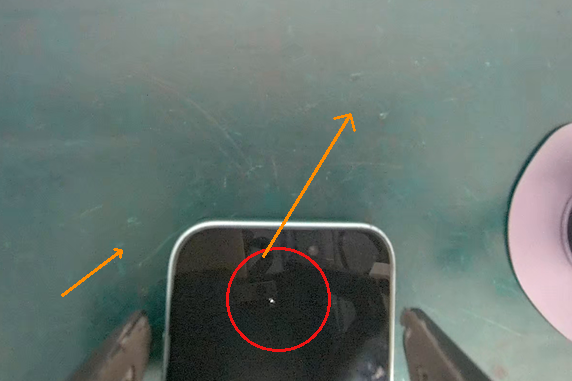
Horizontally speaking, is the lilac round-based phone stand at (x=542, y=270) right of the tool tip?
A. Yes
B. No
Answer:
A
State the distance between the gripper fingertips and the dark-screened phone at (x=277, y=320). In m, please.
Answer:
0.009 m
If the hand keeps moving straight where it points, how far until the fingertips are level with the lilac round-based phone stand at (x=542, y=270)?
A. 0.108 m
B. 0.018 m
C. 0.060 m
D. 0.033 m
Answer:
D
